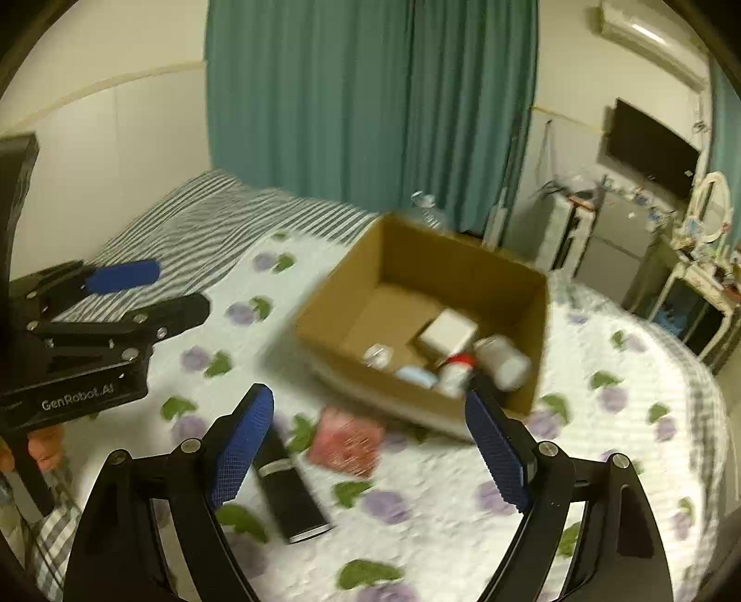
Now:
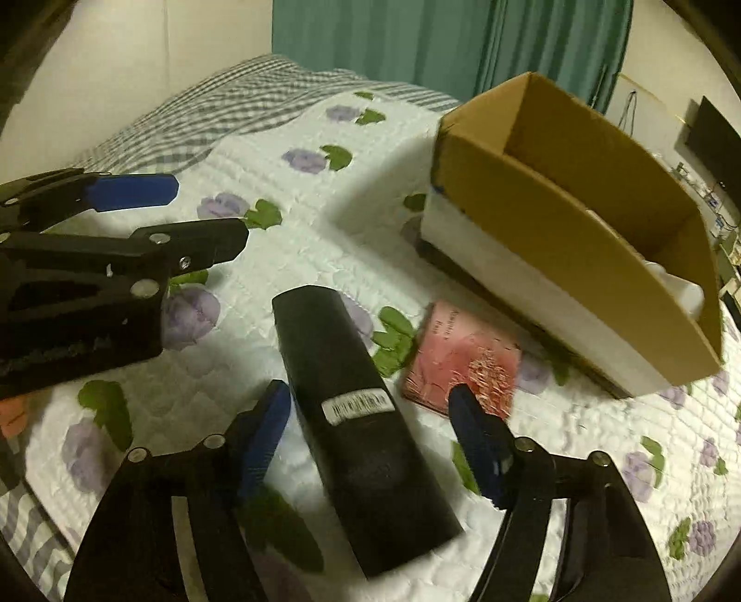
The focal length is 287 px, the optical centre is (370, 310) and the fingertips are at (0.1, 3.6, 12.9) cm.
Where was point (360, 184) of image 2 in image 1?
[279, 328]
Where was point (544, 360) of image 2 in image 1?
[406, 430]
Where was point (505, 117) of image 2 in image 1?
[371, 259]
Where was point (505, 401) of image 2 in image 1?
[370, 460]
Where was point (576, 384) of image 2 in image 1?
[435, 441]
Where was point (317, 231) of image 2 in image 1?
[254, 371]
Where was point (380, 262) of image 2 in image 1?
[292, 387]
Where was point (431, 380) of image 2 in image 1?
[322, 452]
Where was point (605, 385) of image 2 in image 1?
[461, 438]
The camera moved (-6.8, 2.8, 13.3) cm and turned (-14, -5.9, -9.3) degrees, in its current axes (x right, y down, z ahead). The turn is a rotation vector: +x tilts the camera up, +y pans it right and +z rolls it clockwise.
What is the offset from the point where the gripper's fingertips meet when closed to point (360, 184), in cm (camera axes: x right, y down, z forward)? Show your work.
In image 1: (279, 328)
Lens distortion: too large to triangulate
Estimated depth ~ 22.6 cm
Right of the camera ~ -0.8 cm
Down from the camera ~ -10.8 cm
From the fingertips = (right, down, depth) - fingertips = (-0.8, -10.8, 22.6) - (0.1, 3.6, 12.9) = (-0.9, -14.4, 9.7) cm
Between the fingers? no
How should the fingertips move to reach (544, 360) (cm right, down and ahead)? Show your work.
In image 1: (406, 430)
Lens distortion: too large to triangulate
Estimated depth ~ 16.8 cm
Right of the camera ~ 12.0 cm
Down from the camera ~ 3.4 cm
From the fingertips = (right, down, depth) - fingertips = (12.0, 3.4, 16.8) - (0.1, 3.6, 12.9) = (11.9, -0.2, 3.9) cm
Between the fingers? no
